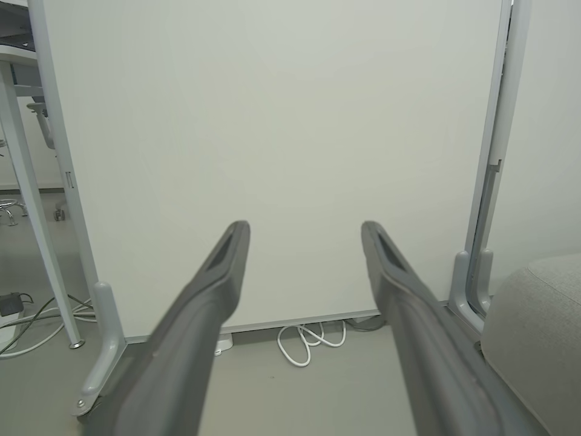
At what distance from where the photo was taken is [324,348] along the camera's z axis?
2.743 feet

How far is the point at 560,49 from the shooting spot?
2.114 ft

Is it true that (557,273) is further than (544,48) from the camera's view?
No

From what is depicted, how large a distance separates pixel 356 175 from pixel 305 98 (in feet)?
0.716

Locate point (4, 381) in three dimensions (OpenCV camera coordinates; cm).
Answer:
(-73.4, 42.0, 78.5)

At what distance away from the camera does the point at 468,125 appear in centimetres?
70.0

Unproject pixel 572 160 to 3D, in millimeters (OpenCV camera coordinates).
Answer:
(794, -162, 747)

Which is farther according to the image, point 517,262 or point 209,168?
point 517,262

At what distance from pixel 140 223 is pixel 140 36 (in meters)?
0.395

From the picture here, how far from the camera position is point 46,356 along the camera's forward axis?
0.872m

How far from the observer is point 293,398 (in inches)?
27.37

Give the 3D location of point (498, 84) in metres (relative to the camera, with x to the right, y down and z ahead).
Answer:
(0.517, -0.332, 0.676)

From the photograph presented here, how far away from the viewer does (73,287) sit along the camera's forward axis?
50.24 inches

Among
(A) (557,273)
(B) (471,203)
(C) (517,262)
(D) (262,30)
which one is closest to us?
(A) (557,273)

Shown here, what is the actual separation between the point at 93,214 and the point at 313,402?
658mm

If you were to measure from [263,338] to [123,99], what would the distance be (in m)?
0.708

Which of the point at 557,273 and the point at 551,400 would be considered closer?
the point at 551,400

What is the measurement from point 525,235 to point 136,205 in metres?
1.063

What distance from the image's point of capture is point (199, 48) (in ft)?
1.974

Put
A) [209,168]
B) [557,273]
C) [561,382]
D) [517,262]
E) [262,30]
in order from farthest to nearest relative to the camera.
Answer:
[517,262] → [209,168] → [262,30] → [557,273] → [561,382]

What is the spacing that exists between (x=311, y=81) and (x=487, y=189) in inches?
22.04

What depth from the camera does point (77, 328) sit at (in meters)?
0.907

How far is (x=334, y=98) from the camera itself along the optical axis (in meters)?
0.654
